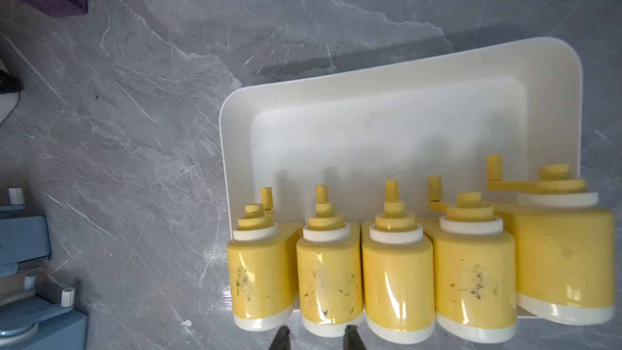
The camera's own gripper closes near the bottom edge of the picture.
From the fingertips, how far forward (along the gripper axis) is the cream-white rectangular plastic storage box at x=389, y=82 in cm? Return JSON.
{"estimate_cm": 16.0}

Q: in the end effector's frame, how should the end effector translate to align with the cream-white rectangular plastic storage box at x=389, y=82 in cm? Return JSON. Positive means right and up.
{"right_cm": 5.9, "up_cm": 8.5}

